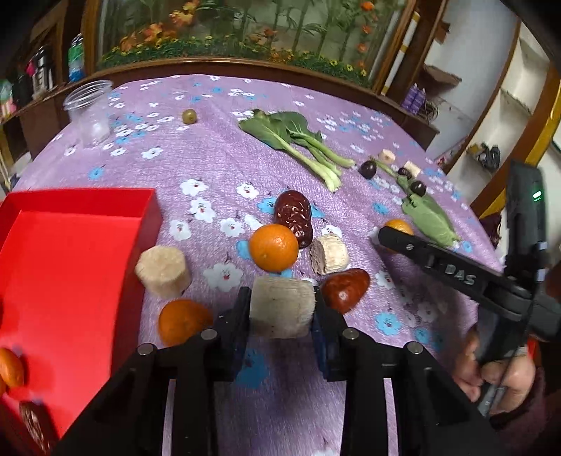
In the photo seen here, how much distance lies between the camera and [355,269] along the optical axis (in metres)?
0.153

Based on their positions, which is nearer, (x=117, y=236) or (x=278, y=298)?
(x=278, y=298)

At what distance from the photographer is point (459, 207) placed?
329mm

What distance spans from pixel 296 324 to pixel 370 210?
0.595 ft

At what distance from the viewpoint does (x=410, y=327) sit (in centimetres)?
15.4

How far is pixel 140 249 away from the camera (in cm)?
11.8

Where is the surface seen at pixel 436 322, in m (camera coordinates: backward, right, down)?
(-0.161, 0.157, 0.087)

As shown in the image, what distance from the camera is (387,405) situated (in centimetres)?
10.7

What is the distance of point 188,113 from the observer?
256 mm

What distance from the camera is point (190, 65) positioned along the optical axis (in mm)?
786

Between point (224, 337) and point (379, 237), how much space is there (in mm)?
161

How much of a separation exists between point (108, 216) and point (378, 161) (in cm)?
38.0

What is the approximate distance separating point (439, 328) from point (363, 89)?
1401 millimetres

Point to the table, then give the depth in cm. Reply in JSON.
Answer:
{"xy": [210, 164], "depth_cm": 21.6}

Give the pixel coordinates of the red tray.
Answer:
(81,253)

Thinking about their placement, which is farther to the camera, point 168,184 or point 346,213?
point 346,213

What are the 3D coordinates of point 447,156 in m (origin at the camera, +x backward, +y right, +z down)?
(-1.037, 1.109, -0.526)

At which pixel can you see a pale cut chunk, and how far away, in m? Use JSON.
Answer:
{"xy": [281, 306], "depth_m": 0.100}

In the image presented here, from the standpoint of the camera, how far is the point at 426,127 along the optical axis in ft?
3.770

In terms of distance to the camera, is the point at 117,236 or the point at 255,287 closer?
the point at 255,287
